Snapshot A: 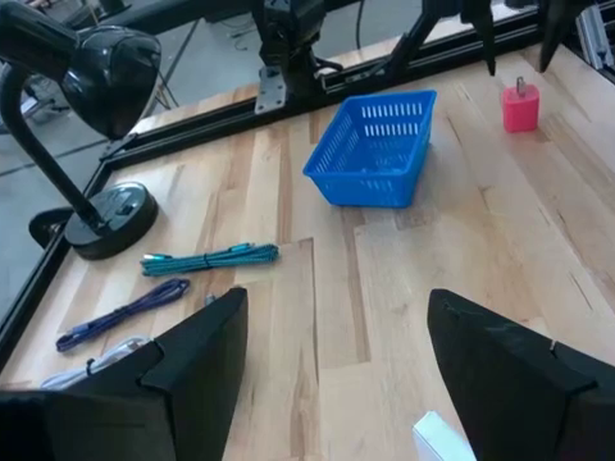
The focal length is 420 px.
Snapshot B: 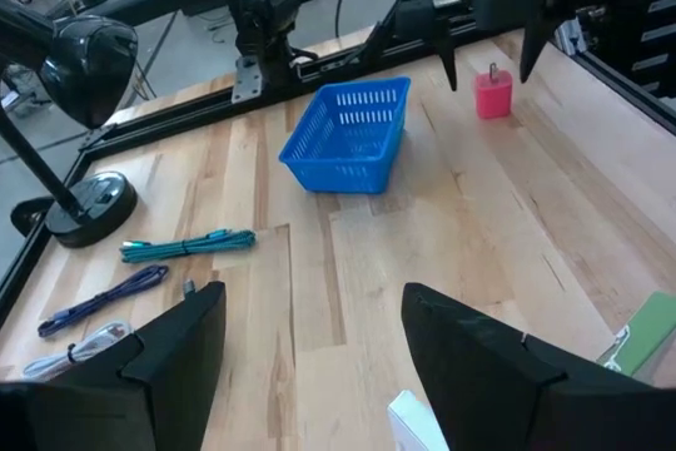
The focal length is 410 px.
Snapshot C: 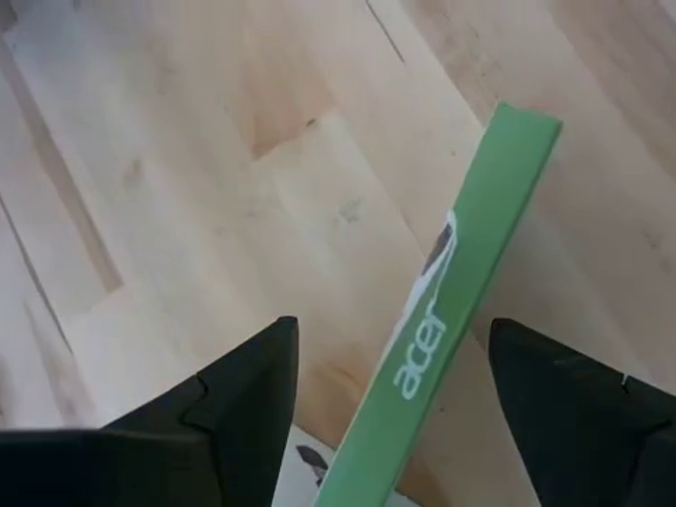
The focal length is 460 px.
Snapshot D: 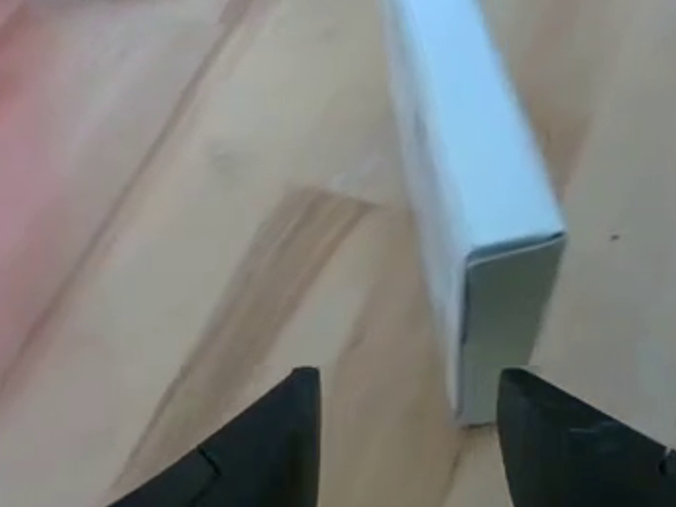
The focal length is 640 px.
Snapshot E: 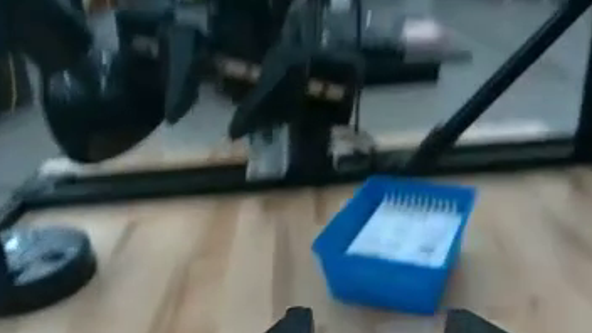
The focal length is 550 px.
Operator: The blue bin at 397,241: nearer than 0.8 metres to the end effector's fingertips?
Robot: Yes
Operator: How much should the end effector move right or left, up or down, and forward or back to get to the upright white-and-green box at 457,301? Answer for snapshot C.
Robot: 0.011 metres to the right / 0.014 metres up / 0.010 metres back
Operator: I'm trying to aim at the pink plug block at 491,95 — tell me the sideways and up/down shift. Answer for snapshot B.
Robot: 0.217 metres to the right / 0.042 metres up
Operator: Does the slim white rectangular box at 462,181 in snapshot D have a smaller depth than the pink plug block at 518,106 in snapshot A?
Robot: Yes
